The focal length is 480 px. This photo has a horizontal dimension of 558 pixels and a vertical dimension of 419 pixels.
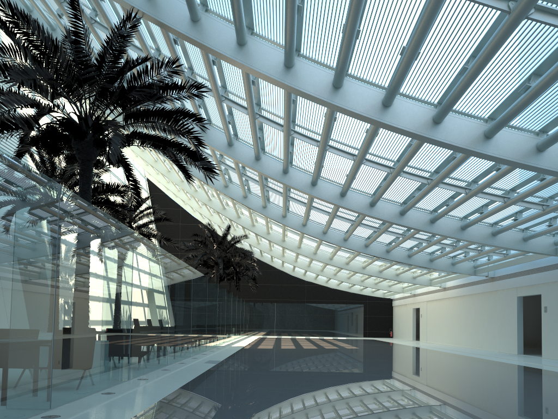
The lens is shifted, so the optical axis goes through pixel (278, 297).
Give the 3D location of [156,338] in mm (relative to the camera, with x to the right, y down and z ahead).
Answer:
(-2615, 861, 10109)

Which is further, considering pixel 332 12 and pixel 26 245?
pixel 332 12

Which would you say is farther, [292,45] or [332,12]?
[292,45]

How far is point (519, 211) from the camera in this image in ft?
42.9

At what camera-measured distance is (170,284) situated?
11305 millimetres

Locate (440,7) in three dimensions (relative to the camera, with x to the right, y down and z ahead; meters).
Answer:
(1.99, -3.59, 5.88)

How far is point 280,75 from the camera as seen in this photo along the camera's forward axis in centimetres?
860

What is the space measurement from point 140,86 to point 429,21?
5.12m

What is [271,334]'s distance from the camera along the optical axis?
3789 cm

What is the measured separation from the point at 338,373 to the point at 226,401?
4.40 meters

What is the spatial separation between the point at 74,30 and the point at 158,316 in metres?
5.51

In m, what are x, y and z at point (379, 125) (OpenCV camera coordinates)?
(1.84, -3.16, 8.69)

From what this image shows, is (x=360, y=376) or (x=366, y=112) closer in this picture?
(x=366, y=112)

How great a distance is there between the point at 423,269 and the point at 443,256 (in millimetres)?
4780

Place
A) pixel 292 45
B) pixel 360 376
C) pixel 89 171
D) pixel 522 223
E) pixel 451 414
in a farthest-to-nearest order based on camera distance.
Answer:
1. pixel 522 223
2. pixel 360 376
3. pixel 89 171
4. pixel 292 45
5. pixel 451 414

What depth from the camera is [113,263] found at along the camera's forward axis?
7454 mm

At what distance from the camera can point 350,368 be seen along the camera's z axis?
38.9 feet

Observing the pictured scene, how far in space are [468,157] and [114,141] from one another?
6.75 metres

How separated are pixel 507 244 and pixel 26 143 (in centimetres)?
1313

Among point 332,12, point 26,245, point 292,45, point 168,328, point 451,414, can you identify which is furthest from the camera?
point 168,328

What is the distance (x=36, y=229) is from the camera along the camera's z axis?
16.8 feet

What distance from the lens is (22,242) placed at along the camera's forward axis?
15.9ft

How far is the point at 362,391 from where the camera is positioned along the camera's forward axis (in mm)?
7757
